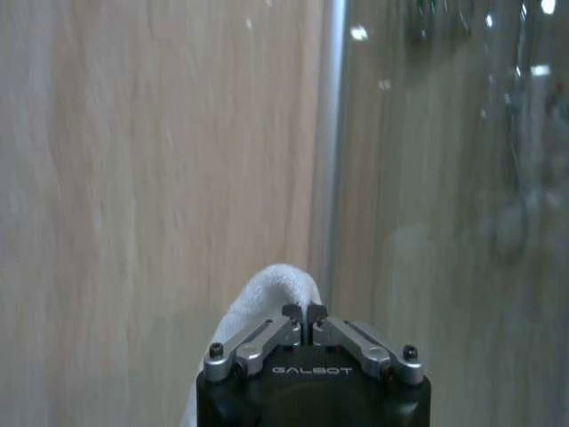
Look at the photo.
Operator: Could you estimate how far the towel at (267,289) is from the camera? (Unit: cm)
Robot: 19.8 centimetres
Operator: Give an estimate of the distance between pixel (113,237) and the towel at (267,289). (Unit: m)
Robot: 0.138 metres
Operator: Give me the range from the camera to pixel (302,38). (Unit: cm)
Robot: 45.4 centimetres
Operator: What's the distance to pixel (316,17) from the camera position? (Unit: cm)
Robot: 48.3 centimetres
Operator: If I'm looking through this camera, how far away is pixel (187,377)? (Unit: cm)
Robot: 31.2 centimetres
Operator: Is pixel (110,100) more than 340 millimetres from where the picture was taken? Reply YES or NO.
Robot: NO
